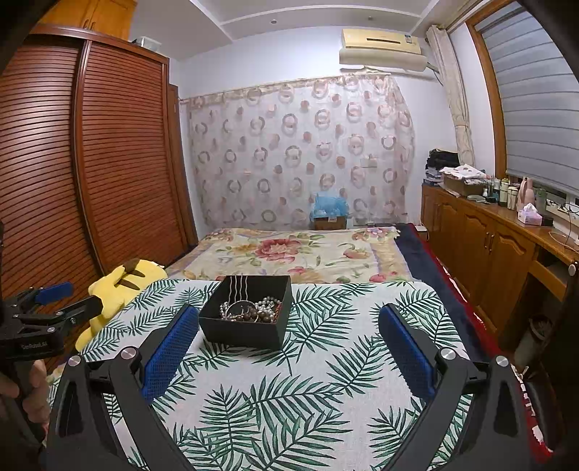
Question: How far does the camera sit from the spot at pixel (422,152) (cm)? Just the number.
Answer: 181.5

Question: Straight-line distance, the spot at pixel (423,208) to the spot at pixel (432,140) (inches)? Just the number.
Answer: 28.8

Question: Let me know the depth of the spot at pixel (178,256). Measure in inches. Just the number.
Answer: 53.8

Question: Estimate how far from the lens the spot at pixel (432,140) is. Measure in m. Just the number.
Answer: 1.739

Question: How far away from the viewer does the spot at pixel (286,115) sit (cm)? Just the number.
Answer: 191.0

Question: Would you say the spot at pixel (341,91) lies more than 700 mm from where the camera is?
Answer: Yes.

